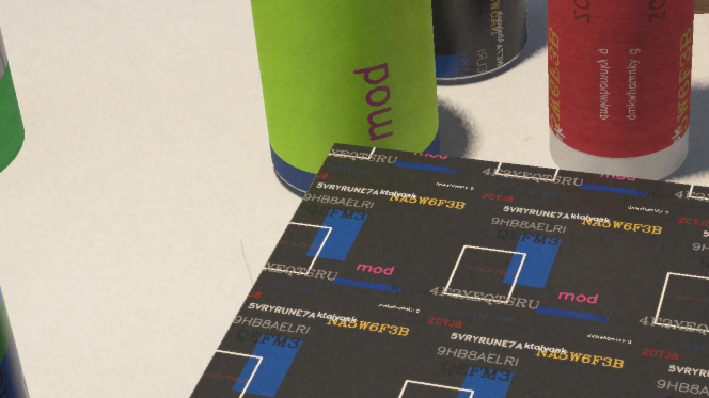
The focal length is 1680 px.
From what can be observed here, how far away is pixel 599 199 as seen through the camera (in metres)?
0.62

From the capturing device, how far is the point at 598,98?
682mm

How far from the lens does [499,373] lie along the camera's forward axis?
551 millimetres

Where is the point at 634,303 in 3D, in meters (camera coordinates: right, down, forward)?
(0.096, 0.036, 0.574)

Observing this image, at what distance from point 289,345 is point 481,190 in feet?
0.35

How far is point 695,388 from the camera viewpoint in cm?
53.8

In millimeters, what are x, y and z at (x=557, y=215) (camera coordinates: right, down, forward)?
(75, 6, 618)

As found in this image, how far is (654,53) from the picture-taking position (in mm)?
668

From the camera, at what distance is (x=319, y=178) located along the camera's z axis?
2.129 ft

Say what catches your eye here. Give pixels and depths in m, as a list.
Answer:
- can [343, 41]: 0.661 m

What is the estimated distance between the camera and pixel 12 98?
75.5 cm

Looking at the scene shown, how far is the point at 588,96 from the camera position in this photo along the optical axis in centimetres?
68.3
